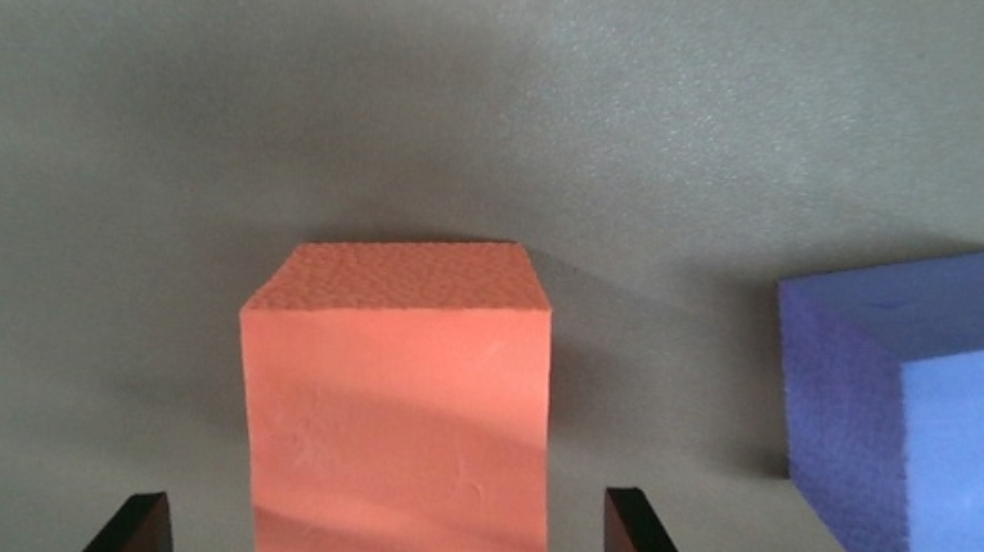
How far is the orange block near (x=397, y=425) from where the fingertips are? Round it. 4 centimetres
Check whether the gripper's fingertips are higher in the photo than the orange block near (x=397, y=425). no
